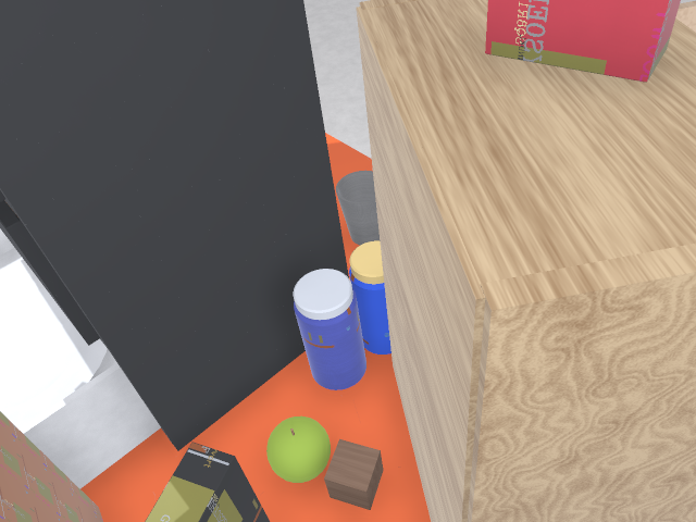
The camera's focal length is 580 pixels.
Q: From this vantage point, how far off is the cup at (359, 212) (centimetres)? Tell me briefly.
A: Somewhere near 80.3 cm.
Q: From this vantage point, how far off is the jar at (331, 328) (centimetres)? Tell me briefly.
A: Somewhere near 60.4 cm.
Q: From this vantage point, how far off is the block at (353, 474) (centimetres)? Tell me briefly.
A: Somewhere near 57.0 cm.
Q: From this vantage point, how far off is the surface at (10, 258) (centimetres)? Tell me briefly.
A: Somewhere near 90.2 cm.
